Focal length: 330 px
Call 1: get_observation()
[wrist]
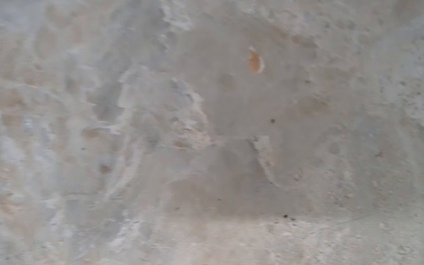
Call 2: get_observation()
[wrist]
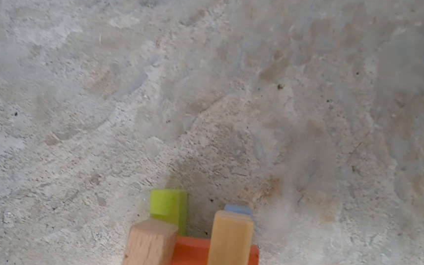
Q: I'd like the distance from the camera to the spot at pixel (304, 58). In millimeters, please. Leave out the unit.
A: 196
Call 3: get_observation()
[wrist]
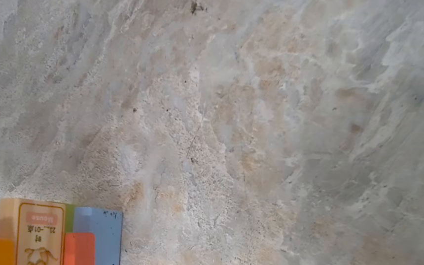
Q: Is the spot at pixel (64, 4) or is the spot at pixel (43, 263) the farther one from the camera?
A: spot at pixel (64, 4)
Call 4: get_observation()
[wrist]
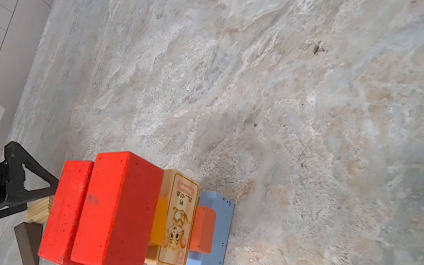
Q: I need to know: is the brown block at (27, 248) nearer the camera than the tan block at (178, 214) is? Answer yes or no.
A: no
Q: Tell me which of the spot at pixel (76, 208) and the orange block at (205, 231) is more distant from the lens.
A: orange block at (205, 231)
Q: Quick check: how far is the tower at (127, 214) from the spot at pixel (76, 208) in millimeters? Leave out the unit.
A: 36
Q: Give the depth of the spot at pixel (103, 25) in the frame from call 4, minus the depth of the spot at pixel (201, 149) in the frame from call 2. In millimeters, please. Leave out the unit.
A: 352
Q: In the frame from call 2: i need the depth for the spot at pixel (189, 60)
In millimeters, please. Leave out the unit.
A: 202
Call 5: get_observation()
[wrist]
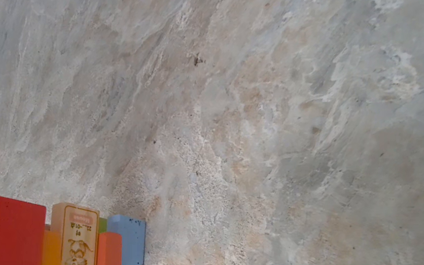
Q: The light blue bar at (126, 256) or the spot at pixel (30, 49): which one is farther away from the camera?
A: spot at pixel (30, 49)
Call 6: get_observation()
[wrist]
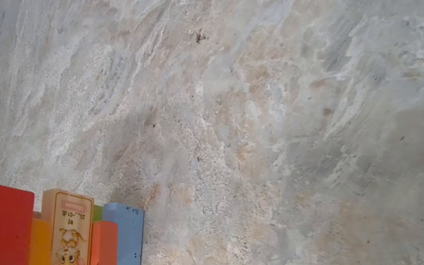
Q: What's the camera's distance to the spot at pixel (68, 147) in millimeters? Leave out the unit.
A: 348
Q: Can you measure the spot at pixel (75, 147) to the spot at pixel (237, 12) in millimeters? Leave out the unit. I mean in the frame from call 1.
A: 99
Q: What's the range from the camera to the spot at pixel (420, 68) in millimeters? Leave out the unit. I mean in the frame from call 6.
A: 172
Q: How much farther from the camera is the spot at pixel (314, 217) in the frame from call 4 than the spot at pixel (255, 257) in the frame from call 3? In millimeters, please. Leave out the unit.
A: 55
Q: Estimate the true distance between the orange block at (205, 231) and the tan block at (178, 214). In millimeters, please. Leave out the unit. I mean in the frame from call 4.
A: 24
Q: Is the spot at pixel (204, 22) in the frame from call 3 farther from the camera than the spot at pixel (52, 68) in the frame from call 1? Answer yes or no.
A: yes
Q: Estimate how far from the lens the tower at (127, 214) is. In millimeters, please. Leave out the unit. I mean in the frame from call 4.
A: 172
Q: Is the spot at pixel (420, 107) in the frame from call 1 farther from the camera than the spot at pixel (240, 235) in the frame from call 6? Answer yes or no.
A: no
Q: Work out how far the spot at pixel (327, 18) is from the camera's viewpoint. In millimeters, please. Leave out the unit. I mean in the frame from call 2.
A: 198
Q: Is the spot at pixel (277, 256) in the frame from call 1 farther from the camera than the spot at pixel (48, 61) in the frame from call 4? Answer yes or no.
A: no
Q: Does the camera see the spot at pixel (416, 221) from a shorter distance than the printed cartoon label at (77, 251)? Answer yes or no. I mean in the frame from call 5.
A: yes
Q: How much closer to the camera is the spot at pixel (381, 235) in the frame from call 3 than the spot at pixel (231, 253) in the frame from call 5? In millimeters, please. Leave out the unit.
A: 63
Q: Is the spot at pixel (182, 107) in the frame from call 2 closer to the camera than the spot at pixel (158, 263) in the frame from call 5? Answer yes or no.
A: yes
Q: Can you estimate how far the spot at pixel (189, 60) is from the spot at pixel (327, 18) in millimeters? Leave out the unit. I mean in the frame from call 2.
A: 77
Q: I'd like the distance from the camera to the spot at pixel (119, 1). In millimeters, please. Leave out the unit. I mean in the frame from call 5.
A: 399
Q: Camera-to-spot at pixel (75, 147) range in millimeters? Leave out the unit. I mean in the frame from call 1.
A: 168
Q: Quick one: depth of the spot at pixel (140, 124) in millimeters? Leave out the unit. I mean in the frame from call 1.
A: 168
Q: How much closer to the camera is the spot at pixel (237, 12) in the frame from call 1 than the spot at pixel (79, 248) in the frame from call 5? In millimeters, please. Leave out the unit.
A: 39
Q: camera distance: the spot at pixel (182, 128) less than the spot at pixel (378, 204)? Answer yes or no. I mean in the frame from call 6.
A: no
